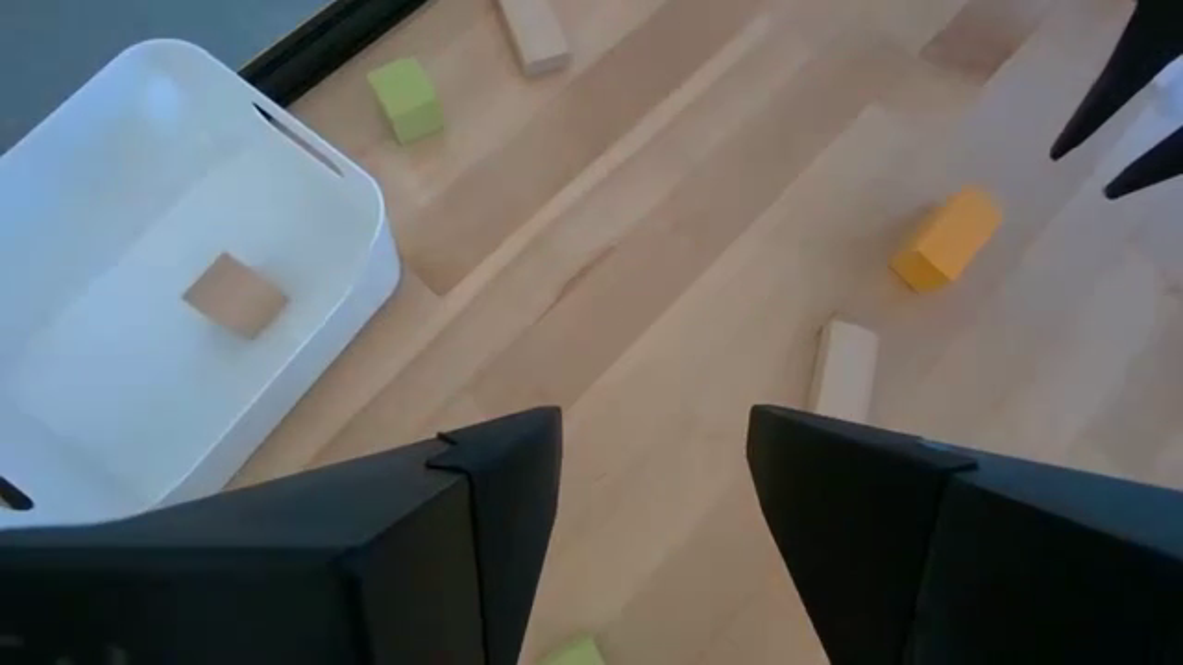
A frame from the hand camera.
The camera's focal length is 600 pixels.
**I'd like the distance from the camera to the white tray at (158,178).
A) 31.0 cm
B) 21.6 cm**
A)

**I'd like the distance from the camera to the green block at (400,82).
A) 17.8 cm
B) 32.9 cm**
B)

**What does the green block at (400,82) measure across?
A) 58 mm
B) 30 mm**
B)

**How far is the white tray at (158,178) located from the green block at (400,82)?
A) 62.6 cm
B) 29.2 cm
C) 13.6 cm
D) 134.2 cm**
C)

